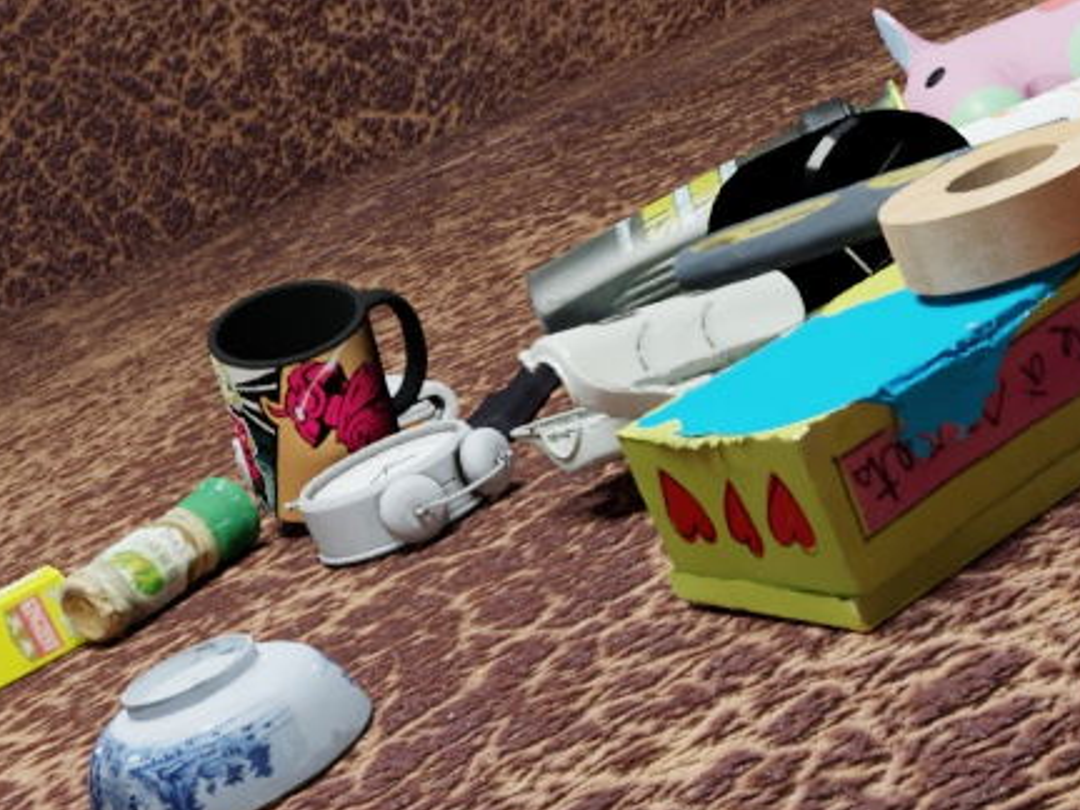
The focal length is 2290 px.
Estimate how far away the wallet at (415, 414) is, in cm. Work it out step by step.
Edge pixels: (239, 468), (453, 386)
Actual size across the line of sight: about 12.8 cm
Size in pixels = sqrt((453 - 239)^2 + (468 - 386)^2) = 229 px
Distance from the camera = focal length * actual size / size in pixels = 2290 * 12.8 / 229 = 128.0 cm
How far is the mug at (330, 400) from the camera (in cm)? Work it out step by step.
Edge pixels: (294, 280), (292, 523)
Actual size across the line of sight: about 12.7 cm
Size in pixels = sqrt((294 - 292)^2 + (523 - 280)^2) = 243 px
Distance from the camera = focal length * actual size / size in pixels = 2290 * 12.7 / 243 = 119.7 cm
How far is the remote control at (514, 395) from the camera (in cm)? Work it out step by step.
Edge pixels: (476, 428), (554, 368)
Actual size across the line of sight: about 5.4 cm
Size in pixels = sqrt((554 - 476)^2 + (428 - 368)^2) = 98 px
Distance from the camera = focal length * actual size / size in pixels = 2290 * 5.4 / 98 = 126.2 cm
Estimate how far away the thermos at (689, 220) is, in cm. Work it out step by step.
Edge pixels: (534, 314), (901, 96)
Actual size across the line of sight: about 22.6 cm
Size in pixels = sqrt((901 - 534)^2 + (314 - 96)^2) = 427 px
Distance from the camera = focal length * actual size / size in pixels = 2290 * 22.6 / 427 = 121.2 cm
